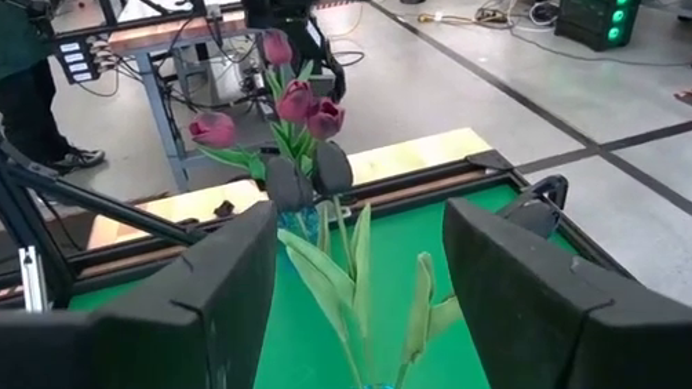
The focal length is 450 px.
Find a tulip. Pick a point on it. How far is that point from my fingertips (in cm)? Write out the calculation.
Where the fingertips would meet: pixel (357, 222), depth ~ 10.9 cm
Tulip: pixel (290, 188), depth ~ 35.0 cm
Forward = object depth - fingertip depth = 35.0 - 10.9 = 24.1 cm
Right of the fingertips ~ -2.9 cm
Down from the fingertips ~ 1.5 cm
Distance = sqrt(forward**2 + right**2 + down**2) = sqrt(24.1**2 + (-2.9)**2 + 1.5**2) = 24.3 cm
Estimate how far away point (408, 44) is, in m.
3.517
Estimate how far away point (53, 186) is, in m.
0.579
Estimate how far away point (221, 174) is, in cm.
219.2
